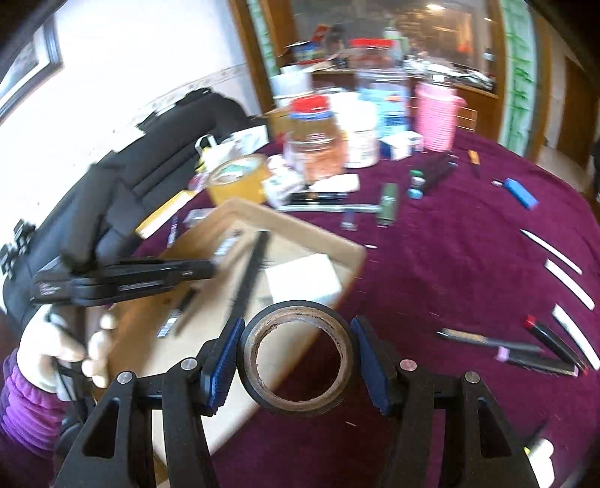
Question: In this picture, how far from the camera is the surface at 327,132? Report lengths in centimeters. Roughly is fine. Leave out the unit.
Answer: 28

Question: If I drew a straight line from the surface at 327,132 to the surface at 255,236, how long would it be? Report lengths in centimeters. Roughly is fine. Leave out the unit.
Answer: 17

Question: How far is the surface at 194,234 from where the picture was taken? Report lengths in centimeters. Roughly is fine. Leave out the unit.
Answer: 29

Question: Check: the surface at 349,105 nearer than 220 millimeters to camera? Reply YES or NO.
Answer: NO

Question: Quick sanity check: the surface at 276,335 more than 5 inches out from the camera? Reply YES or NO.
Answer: YES

